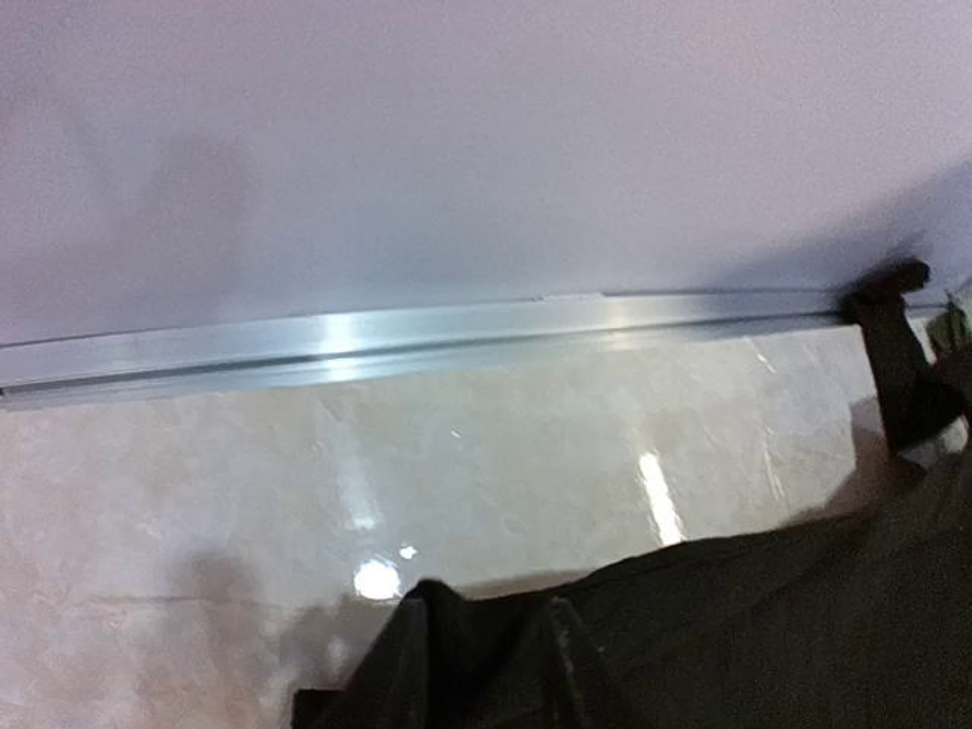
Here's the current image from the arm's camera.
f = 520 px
In the photo, is the black cloth at (729, 623) right or left of the aluminium rail at (380, 342)?
right
Direction in the image for moving the aluminium rail at (380, 342) to the black cloth at (729, 623)? Answer up or down.
down
Hey, if I nudge the gripper 30 mm forward, are the fingertips going to end up past the black cloth at (729, 623)? True or false?
false
